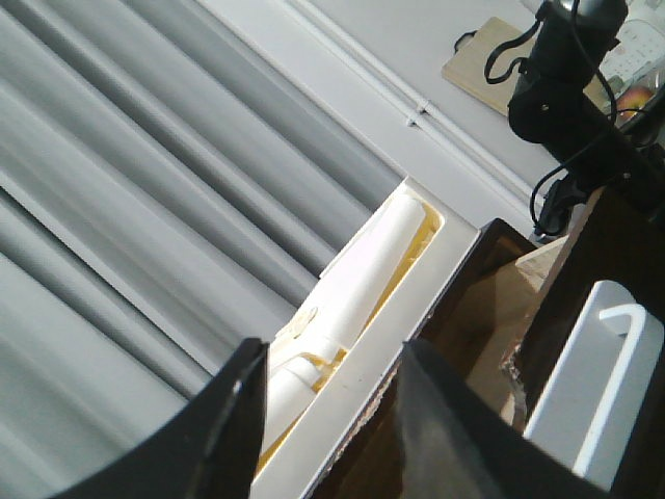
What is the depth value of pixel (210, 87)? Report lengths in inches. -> 43.9 in
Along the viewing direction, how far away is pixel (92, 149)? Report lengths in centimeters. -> 94.9 cm
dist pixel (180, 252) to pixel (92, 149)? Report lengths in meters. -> 0.267 m
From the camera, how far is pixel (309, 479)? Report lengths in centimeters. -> 28.9 cm
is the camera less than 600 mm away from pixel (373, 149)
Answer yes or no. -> no
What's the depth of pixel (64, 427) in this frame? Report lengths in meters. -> 0.724 m
